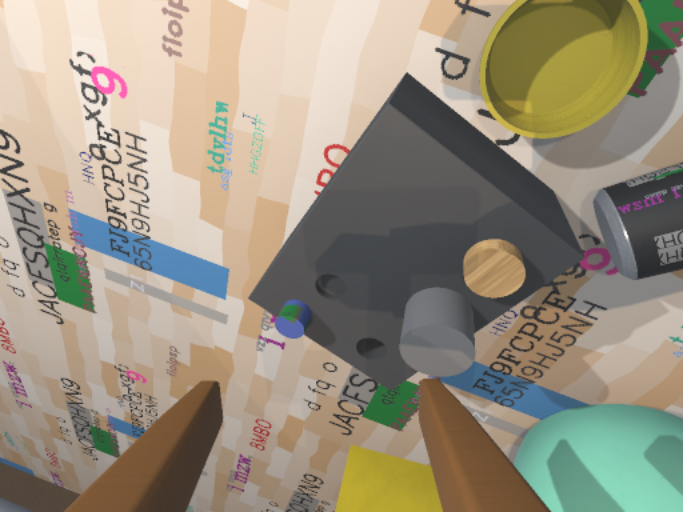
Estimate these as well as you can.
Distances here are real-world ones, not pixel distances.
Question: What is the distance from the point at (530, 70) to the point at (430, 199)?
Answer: 9.5 centimetres

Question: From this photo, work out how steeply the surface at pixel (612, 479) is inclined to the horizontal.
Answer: 86 deg

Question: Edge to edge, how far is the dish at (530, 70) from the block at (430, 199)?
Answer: 1.4 centimetres

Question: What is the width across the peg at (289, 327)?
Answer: 1.8 centimetres

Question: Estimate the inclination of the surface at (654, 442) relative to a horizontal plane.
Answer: 77 deg

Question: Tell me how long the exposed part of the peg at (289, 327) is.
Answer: 1.5 centimetres

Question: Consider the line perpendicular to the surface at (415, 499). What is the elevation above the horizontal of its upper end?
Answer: 0 deg

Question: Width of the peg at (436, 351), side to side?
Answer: 3.7 centimetres

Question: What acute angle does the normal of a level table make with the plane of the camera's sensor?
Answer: 53 deg

